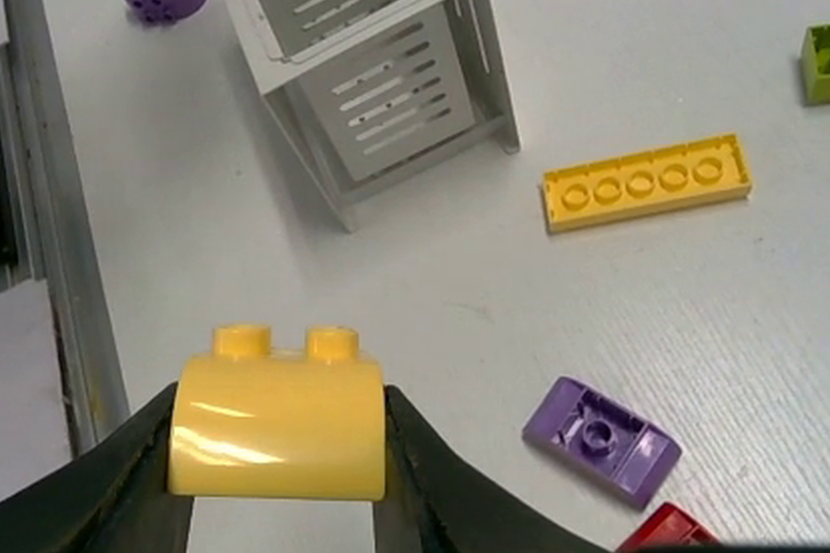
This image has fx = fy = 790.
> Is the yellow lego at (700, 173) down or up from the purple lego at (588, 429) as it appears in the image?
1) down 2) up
2
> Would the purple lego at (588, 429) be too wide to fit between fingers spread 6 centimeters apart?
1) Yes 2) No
2
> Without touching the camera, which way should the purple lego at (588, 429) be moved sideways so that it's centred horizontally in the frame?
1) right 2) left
2
